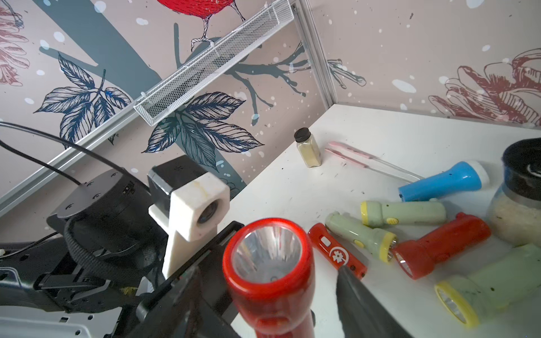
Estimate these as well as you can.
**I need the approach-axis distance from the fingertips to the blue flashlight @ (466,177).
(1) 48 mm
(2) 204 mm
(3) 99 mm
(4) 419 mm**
2

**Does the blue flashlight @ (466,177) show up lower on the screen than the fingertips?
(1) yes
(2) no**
2

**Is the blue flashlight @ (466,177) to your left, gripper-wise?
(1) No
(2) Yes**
1

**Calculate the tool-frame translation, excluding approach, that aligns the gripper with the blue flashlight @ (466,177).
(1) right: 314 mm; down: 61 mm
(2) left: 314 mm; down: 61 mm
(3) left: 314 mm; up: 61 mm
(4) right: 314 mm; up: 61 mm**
1

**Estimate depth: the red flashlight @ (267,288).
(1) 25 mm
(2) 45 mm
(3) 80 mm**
3

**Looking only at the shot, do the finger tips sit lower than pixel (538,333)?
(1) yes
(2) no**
2

